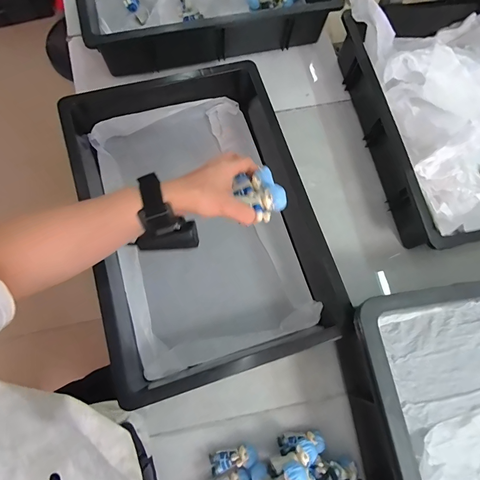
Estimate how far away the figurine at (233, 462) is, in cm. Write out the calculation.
Endpoints: (211, 464), (257, 453)
True size ≈ 6.2 cm
Size in the image = √((257 - 211)² + (464 - 453)²) = 47 px
Focal length ≈ 330 px
Depth = focal length × true size / size in the image = 330 × 6.2 / 47 = 43.5 cm
